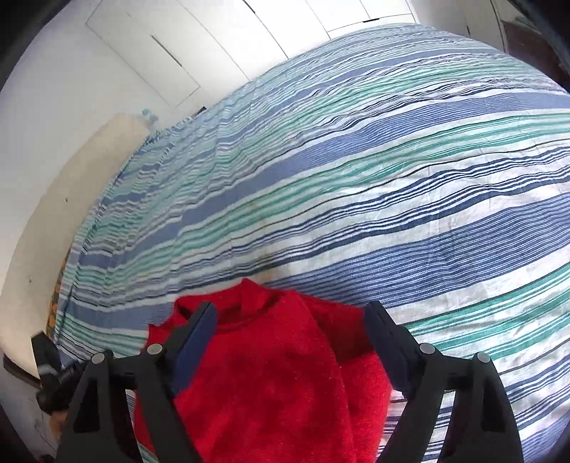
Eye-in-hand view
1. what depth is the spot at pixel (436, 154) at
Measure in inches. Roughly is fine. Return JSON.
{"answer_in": 7}
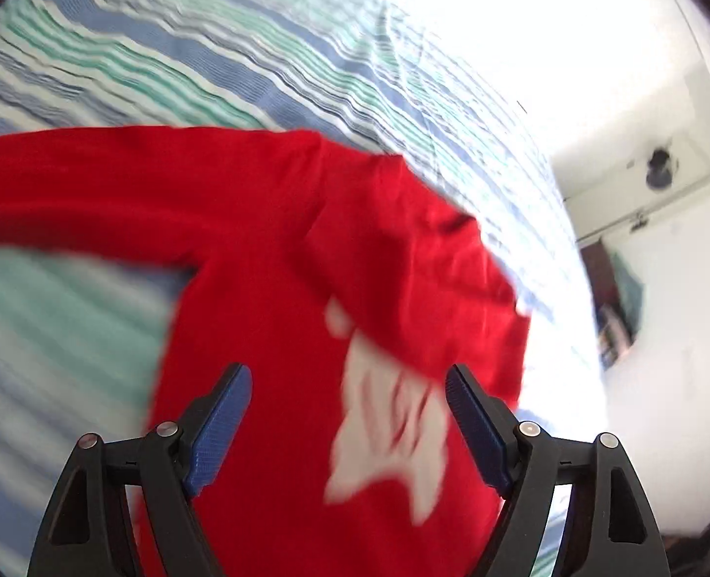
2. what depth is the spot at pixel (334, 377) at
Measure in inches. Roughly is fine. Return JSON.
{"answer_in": 8}
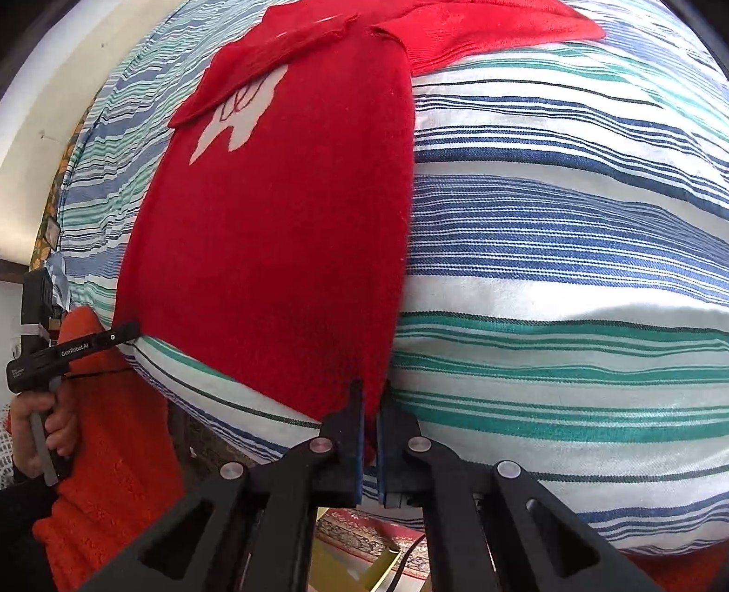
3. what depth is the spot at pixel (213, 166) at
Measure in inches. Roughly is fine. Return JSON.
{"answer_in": 8}
